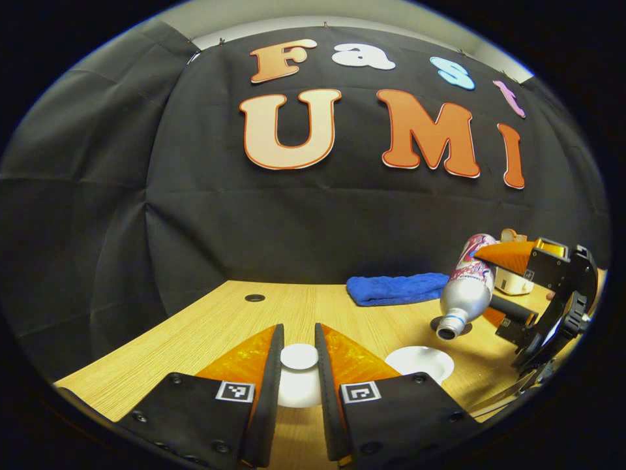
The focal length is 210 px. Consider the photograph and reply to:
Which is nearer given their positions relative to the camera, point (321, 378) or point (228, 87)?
point (321, 378)

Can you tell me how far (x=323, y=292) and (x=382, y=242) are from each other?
24.1cm

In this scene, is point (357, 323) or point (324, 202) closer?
point (357, 323)

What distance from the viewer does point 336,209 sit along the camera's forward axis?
0.606m

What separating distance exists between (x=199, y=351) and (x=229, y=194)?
500 mm

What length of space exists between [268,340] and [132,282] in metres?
0.630

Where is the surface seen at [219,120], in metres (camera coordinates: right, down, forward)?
(-0.298, -0.436, 0.563)

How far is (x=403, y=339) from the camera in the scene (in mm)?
318

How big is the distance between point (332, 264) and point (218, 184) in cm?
45.4

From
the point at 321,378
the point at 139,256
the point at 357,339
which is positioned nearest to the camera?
the point at 321,378

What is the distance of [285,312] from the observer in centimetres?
45.9

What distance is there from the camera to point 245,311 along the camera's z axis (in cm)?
44.4

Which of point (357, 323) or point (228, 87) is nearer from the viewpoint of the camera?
point (357, 323)

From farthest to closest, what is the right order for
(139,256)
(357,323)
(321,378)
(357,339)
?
(139,256)
(357,323)
(357,339)
(321,378)

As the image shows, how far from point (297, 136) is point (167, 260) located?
1.995 feet

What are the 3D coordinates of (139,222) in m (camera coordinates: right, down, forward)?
(-0.531, -0.050, 0.501)

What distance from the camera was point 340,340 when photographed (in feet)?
0.372

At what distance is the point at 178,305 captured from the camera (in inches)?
24.44

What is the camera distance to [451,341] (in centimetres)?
27.8

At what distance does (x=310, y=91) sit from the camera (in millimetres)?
532

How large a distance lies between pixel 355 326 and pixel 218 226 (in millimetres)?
504

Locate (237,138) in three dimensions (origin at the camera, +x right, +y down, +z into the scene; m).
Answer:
(-0.229, -0.349, 0.579)

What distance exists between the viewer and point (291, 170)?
0.589m
